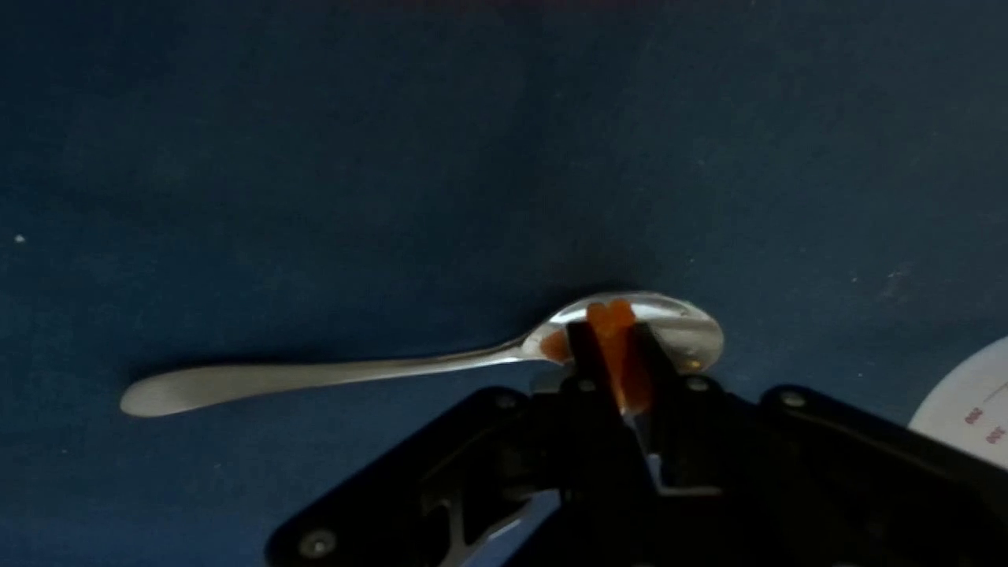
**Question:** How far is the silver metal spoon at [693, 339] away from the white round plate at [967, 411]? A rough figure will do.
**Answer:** 0.11m.

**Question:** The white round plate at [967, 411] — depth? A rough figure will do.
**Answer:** 0.21m.

